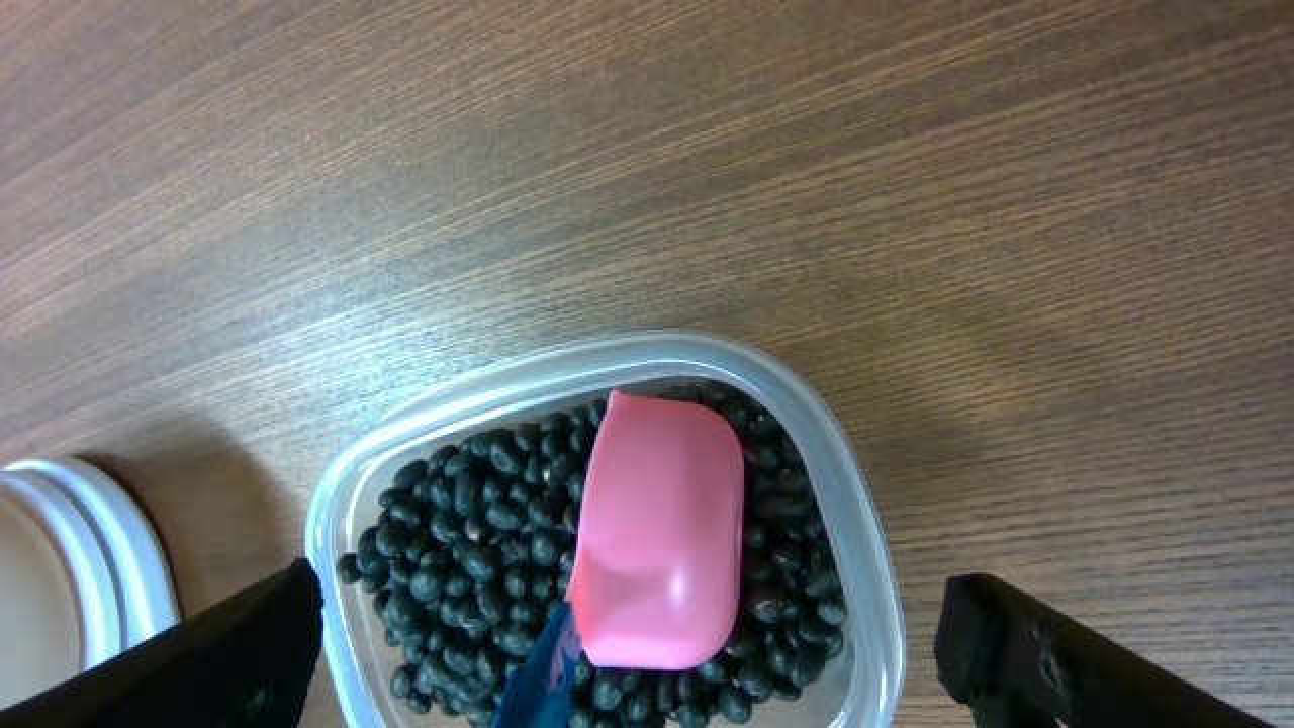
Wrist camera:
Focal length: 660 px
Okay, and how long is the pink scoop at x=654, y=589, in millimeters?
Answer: 67
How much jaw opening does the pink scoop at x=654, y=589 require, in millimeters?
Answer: 41
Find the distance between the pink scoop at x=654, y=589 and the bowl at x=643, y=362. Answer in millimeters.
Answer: 54
